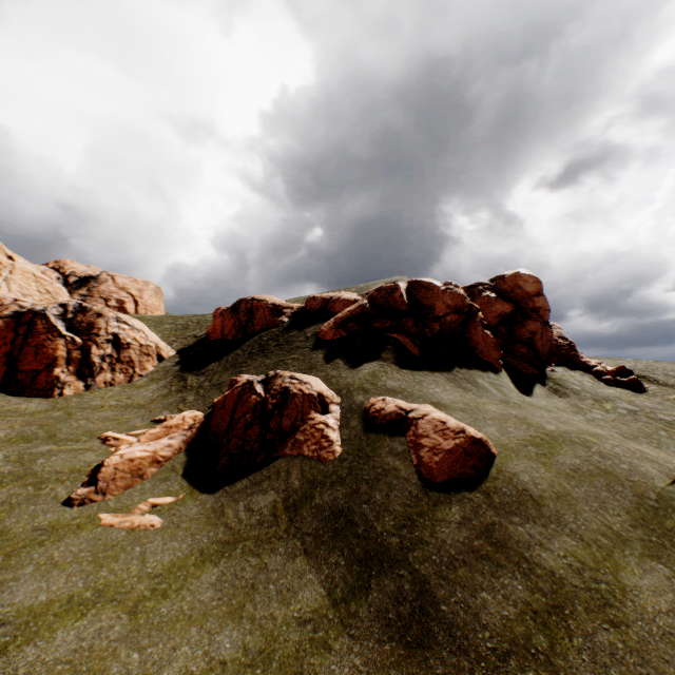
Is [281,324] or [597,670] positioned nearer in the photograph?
[597,670]

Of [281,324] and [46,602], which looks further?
[281,324]

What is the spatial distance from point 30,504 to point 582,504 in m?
17.5

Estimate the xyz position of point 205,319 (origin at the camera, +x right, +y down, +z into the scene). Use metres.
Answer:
(-14.52, -2.03, 37.03)

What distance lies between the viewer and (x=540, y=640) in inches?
273

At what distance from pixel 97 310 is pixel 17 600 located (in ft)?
62.6

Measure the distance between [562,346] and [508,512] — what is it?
2461 cm

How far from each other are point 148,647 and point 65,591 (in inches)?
114

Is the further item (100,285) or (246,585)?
(100,285)

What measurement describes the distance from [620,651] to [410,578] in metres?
4.20

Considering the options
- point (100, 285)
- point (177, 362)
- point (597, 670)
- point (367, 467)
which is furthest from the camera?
point (100, 285)

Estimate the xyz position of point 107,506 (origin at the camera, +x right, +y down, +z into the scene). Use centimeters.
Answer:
(-779, 572, 1141)

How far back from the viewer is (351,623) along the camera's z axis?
25.3 ft

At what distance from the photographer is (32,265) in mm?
47250

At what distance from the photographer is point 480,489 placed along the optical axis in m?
10.1

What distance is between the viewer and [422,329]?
20.5 metres

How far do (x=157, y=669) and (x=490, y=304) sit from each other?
1107 inches

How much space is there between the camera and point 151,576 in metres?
9.02

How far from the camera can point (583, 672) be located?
6.52 metres

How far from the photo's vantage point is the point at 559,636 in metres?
7.01

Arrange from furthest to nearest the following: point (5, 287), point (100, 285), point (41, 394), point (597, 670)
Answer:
point (100, 285), point (5, 287), point (41, 394), point (597, 670)

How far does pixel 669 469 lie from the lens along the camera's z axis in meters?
12.4

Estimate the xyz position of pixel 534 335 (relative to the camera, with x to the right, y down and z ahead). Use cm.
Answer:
(1574, -13, 2700)
